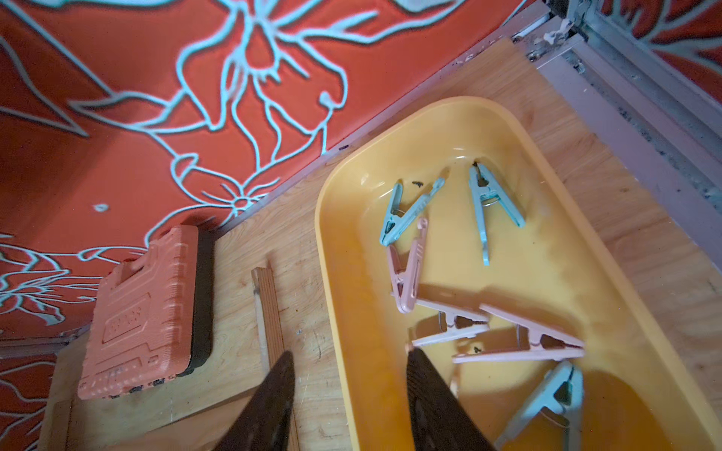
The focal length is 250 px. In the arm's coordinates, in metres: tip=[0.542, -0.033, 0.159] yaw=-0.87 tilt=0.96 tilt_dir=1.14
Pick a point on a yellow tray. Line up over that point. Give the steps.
Yellow tray: at (340, 273)
Going straight down, the gripper lands at: (439, 345)
Error right in the image ≈ -0.066 m
Error up in the image ≈ 0.050 m
Image right, in the arm's axes = (cos(yaw), sin(yaw)) = (cos(-0.87), sin(-0.87)) = (0.645, -0.764)
Image up, in the arm's axes = (-sin(yaw), cos(yaw)) = (0.764, 0.645)
Move = error right · image right + error up · image up = -0.066 · (0.645, -0.764) + 0.050 · (0.764, 0.645) = (-0.004, 0.083) m
Goal = tip + move = (0.542, -0.033) + (-0.004, 0.083) = (0.538, 0.050) m
Distance to move = √((-0.004)² + 0.083²) = 0.083 m
Lined up to begin with (within 0.02 m)? 0.083 ≥ 0.02, so no
